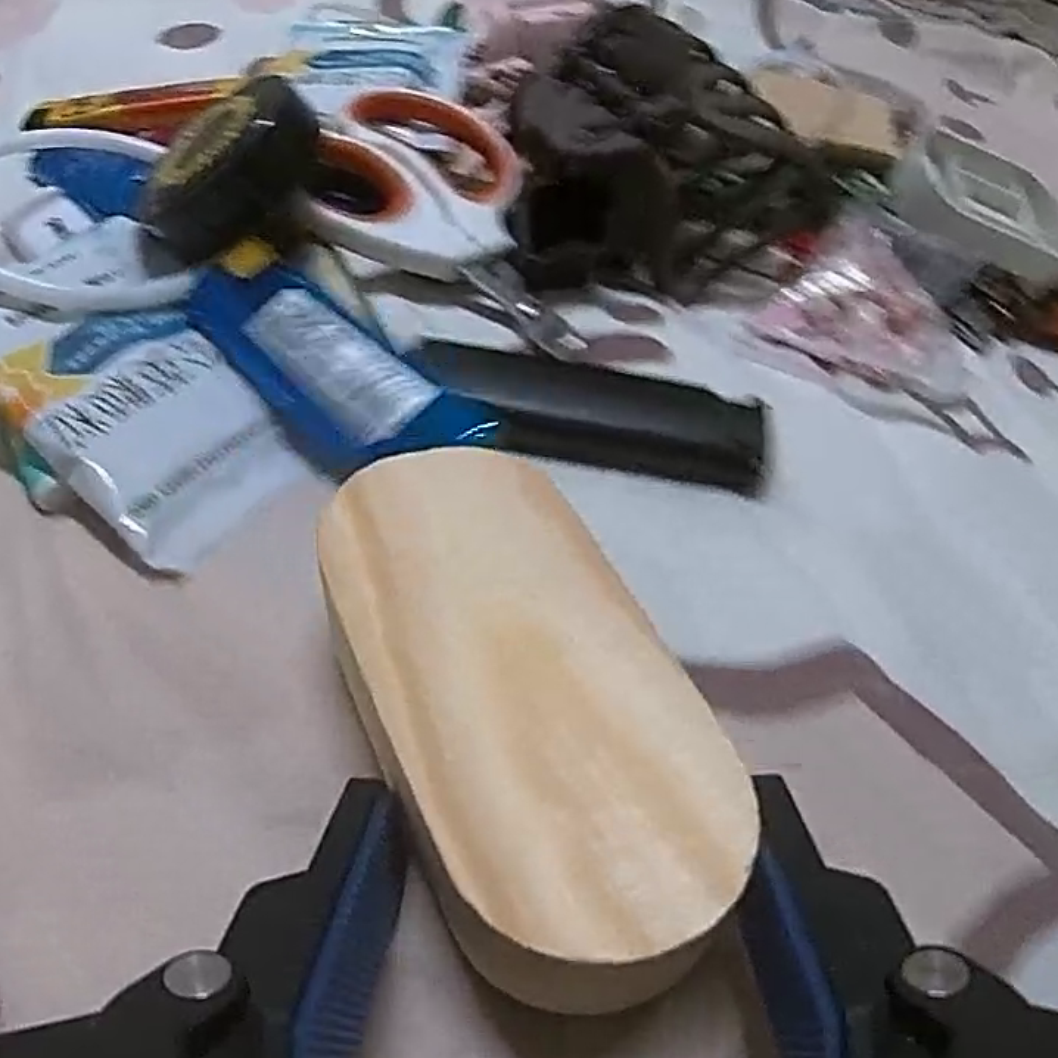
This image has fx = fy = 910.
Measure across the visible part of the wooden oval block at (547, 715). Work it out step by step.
Physical span ≈ 4.0 cm
Edge pixels: (390, 782), (676, 661)
Span in pixels = √((676 − 390)² + (782 − 661)²) = 311 px
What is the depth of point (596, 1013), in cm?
10.3
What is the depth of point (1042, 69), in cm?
43.2
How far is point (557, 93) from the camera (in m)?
0.21
